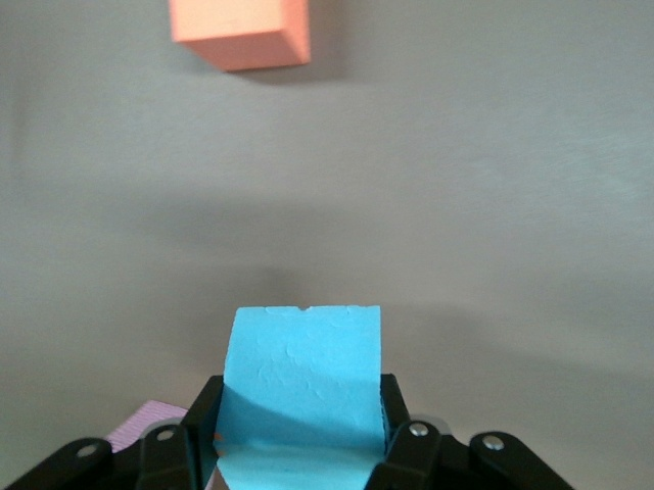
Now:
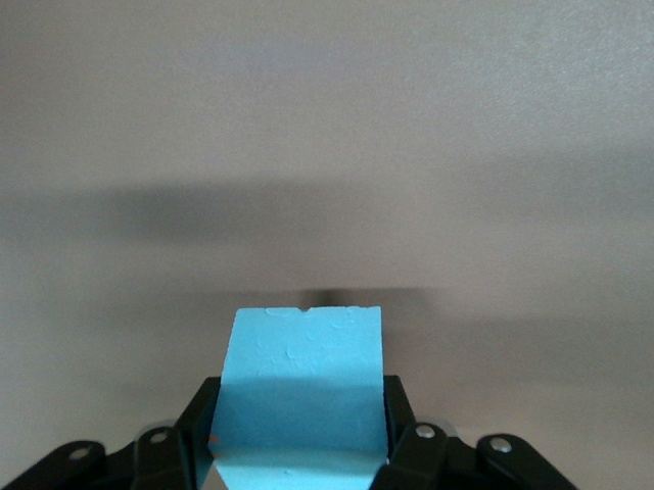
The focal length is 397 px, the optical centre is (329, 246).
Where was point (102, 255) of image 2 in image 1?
[51, 253]
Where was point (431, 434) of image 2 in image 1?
on the gripper
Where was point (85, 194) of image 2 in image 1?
[51, 209]
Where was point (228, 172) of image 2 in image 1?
[149, 223]
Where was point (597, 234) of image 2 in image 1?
hidden
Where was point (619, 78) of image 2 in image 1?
[387, 235]
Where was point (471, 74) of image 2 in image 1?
[306, 207]
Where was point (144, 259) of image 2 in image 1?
[79, 264]
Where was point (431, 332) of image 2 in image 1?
hidden
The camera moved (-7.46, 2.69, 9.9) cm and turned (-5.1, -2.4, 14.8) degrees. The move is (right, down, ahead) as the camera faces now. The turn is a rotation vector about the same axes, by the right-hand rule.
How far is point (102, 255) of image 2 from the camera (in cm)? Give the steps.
Match in image 1: (51, 253)
Lens distortion: small
With the camera's turn undone = (51, 253) rotated by (5.1, 2.4, -14.8) degrees = (82, 285)
Shift in y = 285 − 255 = 30 px
Pixels from centre = 285 − 246 = 39 px
Depth = (focal length × move down − pixels from centre × move ahead) ÷ shift = (397 × 2.69 − 39 × 9.9) ÷ 30 = (1067.93 − 386.1) ÷ 30 = 681.83 ÷ 30 = 22.7 cm
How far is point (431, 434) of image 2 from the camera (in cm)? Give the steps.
Match in image 1: it moves with the camera, so can't triangulate
Estimated depth ≈ 11.0 cm
